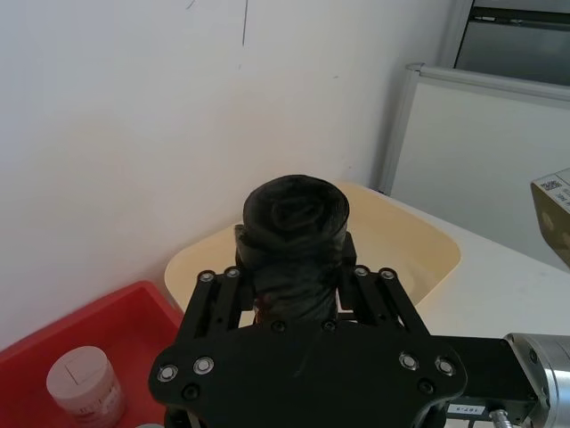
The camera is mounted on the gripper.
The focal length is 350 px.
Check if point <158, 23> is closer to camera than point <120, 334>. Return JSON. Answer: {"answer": true}
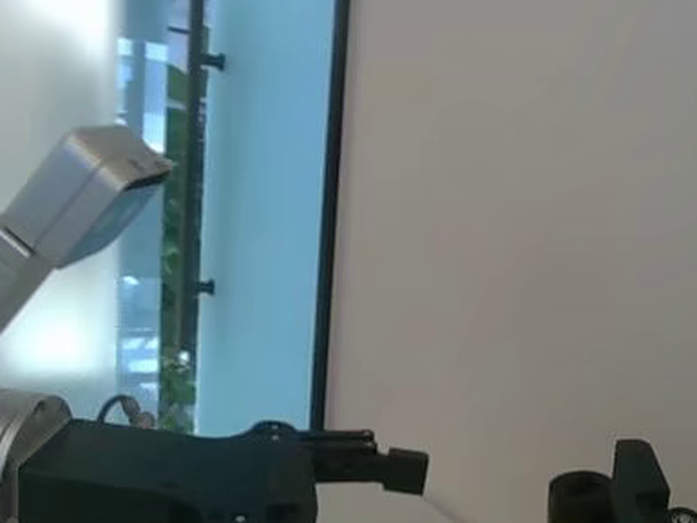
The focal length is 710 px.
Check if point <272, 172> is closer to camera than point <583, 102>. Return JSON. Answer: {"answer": false}
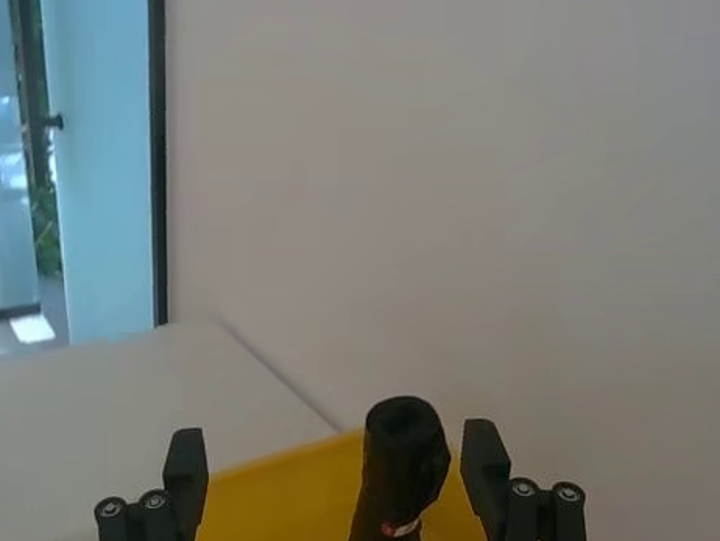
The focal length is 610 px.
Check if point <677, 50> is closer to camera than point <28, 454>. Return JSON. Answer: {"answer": true}
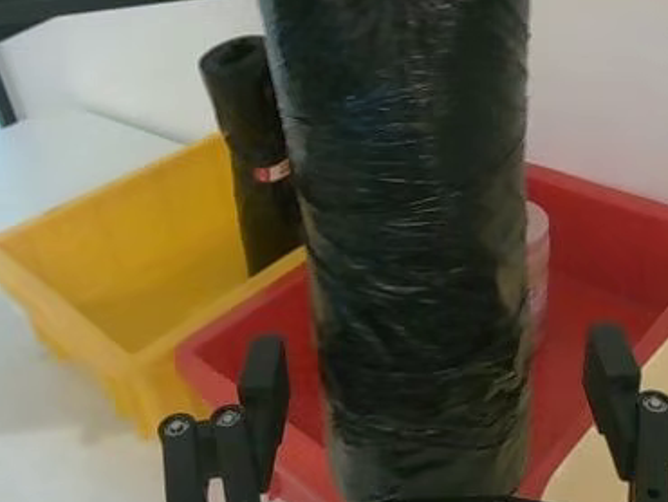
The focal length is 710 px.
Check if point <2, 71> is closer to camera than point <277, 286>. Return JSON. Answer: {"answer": false}
